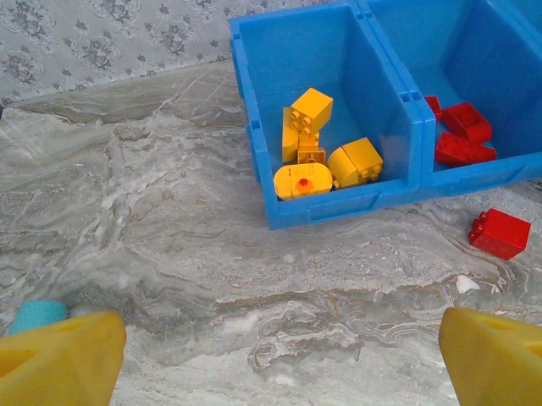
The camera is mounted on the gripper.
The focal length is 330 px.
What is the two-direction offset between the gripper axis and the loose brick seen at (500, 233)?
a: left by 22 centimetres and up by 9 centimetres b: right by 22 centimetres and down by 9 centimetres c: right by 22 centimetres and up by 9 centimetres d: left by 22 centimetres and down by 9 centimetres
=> b
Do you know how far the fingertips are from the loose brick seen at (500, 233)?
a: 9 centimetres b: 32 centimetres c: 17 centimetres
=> b
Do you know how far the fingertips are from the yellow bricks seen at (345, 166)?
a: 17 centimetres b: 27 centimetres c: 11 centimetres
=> b
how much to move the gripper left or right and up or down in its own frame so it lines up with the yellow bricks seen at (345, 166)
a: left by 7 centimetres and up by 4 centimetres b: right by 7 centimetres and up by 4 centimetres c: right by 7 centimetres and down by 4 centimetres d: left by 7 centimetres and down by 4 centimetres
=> c
